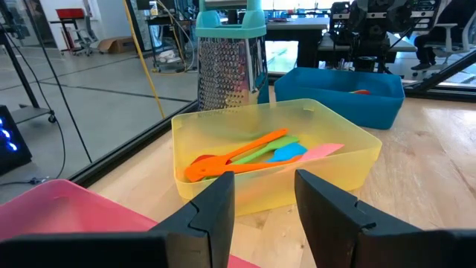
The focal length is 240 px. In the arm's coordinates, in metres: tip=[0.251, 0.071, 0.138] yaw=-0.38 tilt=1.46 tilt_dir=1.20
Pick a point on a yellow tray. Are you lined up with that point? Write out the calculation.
Yellow tray: at (212, 132)
Where the gripper would land if lowered vertically: below the image
Error right in the image ≈ -0.062 m
Error up in the image ≈ 0.283 m
Image right, in the arm's axes = (cos(yaw), sin(yaw)) = (cos(-0.38), sin(-0.38)) = (0.929, -0.371)
Image up, in the arm's axes = (-sin(yaw), cos(yaw)) = (0.371, 0.929)
Move = error right × image right + error up × image up = -0.062 × (0.929, -0.371) + 0.283 × (0.371, 0.929) = (0.047, 0.286) m
New position = tip + move = (0.251, 0.071) + (0.047, 0.286) = (0.298, 0.357) m
Distance to move = √(0.047² + 0.286²) = 0.290 m
Lined up (within 0.02 m)? 0.290 ≥ 0.02, so no
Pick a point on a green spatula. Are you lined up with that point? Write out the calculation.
Green spatula: at (286, 140)
Where the gripper would land if lowered vertically: below the image
Error right in the image ≈ 0.066 m
Error up in the image ≈ 0.284 m
Image right, in the arm's axes = (cos(yaw), sin(yaw)) = (cos(-0.38), sin(-0.38)) = (0.929, -0.371)
Image up, in the arm's axes = (-sin(yaw), cos(yaw)) = (0.371, 0.929)
Move = error right × image right + error up × image up = 0.066 × (0.929, -0.371) + 0.284 × (0.371, 0.929) = (0.167, 0.239) m
New position = tip + move = (0.251, 0.071) + (0.167, 0.239) = (0.418, 0.310) m
Distance to move = √(0.167² + 0.239²) = 0.292 m
Lined up (within 0.02 m)? 0.292 ≥ 0.02, so no
